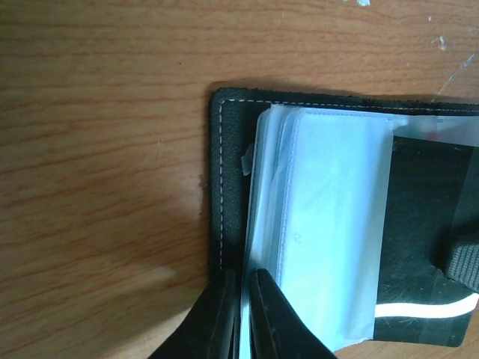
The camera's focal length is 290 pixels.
What's the lateral misalignment of the black stitched folding card holder at (428, 265) relative to the jaws? Measure in cm. Count right as positive.
8.1
